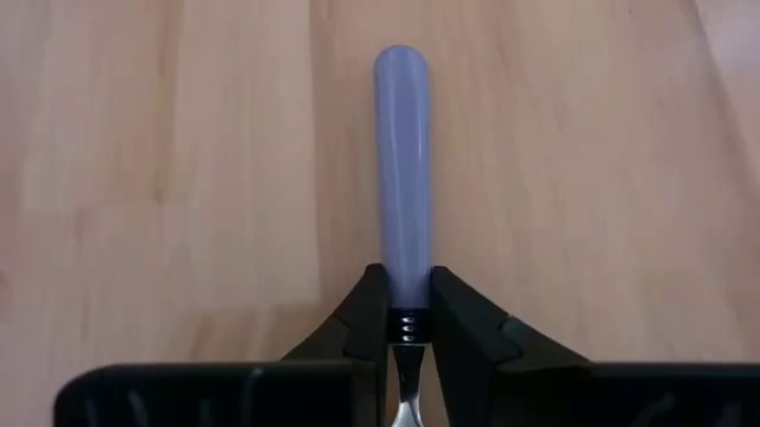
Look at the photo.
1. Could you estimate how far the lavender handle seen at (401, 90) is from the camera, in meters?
about 0.111 m
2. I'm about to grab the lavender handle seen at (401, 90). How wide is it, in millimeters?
about 14 mm
